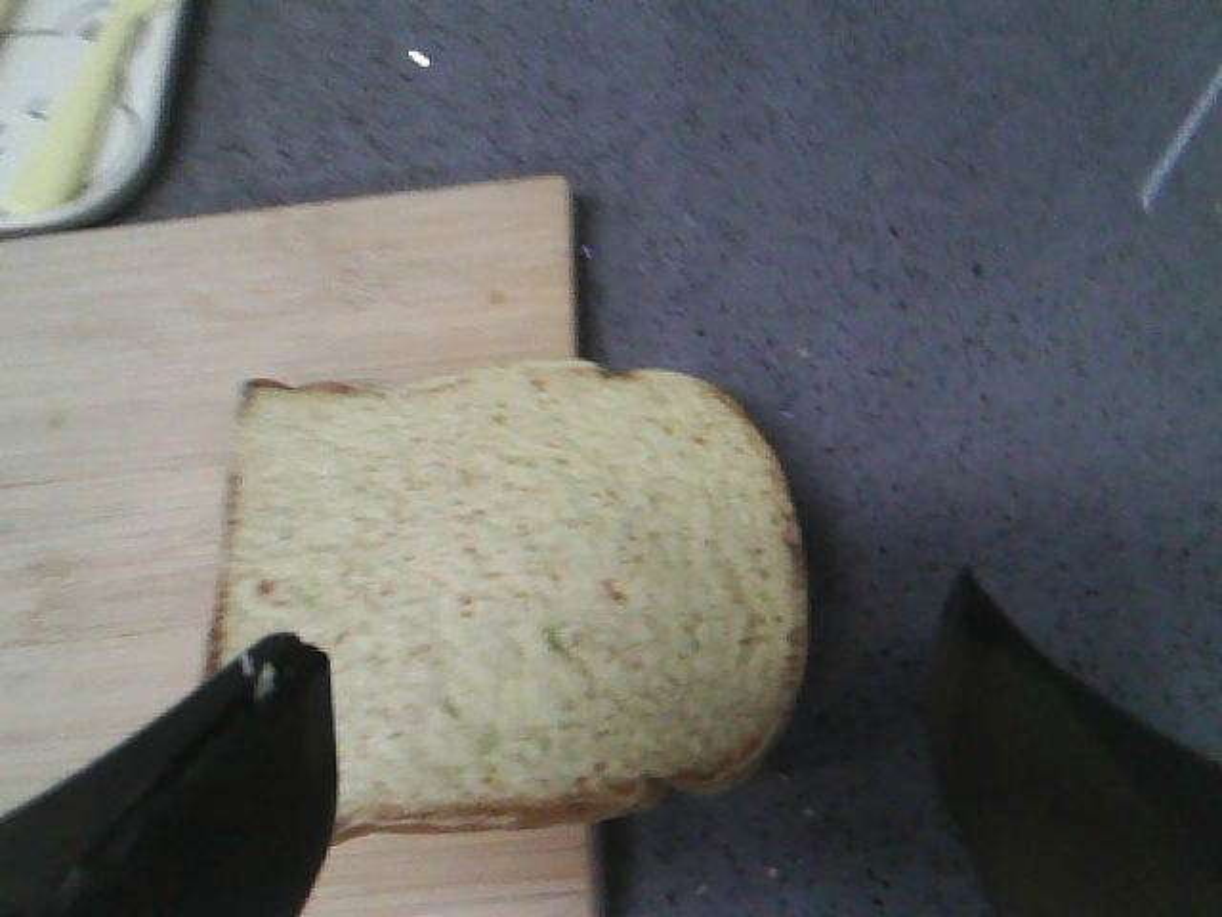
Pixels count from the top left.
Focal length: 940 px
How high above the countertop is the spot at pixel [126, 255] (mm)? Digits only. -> 17
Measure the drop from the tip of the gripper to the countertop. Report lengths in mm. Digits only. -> 135
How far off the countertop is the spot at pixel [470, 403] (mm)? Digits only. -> 32
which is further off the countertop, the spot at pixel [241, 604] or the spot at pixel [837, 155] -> spot at pixel [241, 604]
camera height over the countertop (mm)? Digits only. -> 255
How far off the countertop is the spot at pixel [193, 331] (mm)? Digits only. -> 16
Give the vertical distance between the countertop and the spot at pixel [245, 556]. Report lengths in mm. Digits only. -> 30
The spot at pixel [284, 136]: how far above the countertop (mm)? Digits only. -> 0
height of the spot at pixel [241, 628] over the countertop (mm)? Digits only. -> 31
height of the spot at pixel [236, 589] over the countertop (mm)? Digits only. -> 30
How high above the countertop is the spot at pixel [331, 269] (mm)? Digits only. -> 17
